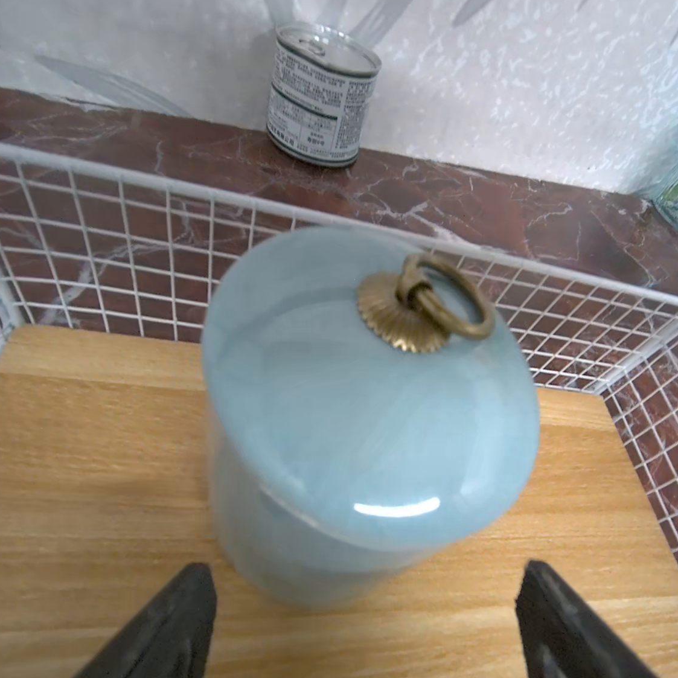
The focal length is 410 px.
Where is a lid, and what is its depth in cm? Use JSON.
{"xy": [387, 441], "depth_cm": 7.0}
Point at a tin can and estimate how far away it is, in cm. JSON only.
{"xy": [326, 69], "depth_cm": 26.3}
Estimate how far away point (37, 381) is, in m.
0.15
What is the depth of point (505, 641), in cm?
14.9
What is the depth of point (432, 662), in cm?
13.7
